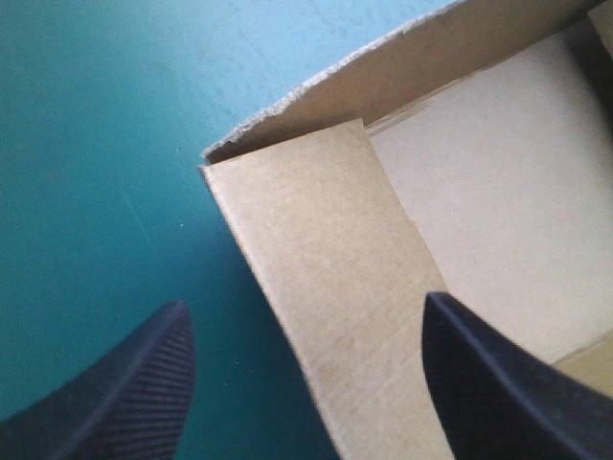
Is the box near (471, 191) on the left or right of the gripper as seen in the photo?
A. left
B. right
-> B
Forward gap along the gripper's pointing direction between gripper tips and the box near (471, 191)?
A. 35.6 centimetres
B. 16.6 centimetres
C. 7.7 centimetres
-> B
